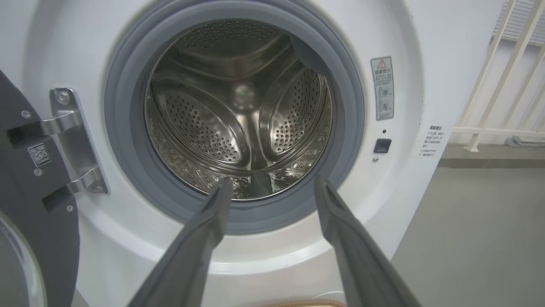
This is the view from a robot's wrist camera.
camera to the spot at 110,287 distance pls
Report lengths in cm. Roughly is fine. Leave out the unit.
36
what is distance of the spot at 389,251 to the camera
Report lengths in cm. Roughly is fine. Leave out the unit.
41
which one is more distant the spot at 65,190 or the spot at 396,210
spot at 396,210
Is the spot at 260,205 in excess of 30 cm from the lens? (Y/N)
Y
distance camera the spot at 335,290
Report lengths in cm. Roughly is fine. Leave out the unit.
45
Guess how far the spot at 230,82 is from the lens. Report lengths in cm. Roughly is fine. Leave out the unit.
58
